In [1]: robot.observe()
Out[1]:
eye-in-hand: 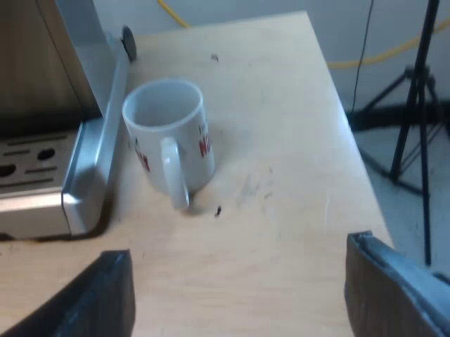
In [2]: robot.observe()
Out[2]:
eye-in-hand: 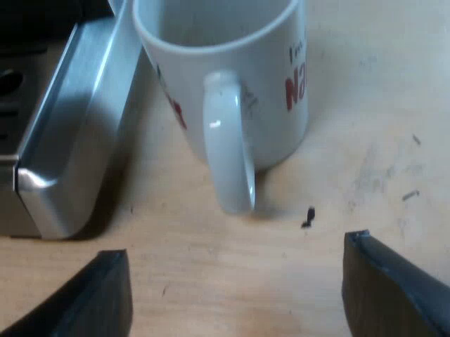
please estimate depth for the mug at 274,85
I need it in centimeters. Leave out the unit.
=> 20.6
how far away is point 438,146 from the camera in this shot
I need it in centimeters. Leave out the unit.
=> 24.9
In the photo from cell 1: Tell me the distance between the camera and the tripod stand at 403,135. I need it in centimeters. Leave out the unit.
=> 129.8
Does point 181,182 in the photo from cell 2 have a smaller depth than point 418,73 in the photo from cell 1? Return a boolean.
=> True
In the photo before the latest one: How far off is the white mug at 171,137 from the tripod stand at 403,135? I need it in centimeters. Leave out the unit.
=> 106.1
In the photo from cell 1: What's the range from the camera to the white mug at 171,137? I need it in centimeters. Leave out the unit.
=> 40.9
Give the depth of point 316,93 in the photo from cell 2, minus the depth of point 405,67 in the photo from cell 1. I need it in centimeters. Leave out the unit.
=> -93.7
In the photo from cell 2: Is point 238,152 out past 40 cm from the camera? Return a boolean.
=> False
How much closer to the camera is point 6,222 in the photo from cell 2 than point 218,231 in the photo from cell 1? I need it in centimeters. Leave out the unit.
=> 19.3
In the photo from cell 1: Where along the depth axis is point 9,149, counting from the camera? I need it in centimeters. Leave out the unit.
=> 46.5
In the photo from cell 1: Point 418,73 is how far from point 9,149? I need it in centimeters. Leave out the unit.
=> 98.4
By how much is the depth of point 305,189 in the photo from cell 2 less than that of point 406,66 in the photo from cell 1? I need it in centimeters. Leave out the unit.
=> 97.1
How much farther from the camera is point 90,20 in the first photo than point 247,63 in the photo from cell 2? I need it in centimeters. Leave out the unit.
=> 30.8
